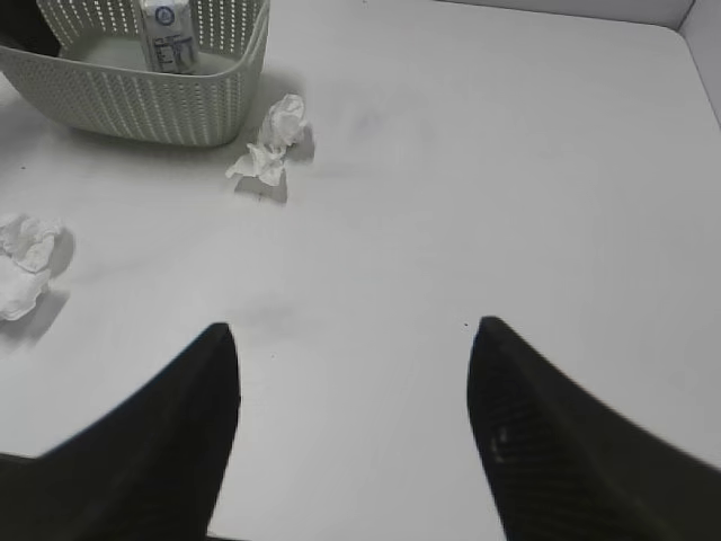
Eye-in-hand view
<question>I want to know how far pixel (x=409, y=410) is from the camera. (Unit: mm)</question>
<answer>Close to 326 millimetres.</answer>
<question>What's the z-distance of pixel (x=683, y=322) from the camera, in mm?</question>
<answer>Pixel (x=683, y=322) sits about 360 millimetres away.</answer>
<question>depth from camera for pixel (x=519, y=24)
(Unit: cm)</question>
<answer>60.5 centimetres from the camera.</answer>
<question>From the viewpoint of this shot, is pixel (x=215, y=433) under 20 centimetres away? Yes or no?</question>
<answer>Yes.</answer>
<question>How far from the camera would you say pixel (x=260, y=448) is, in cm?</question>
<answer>Somewhere near 31.6 centimetres.</answer>
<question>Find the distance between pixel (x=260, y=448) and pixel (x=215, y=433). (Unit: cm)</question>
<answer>That's roughly 23.0 centimetres.</answer>
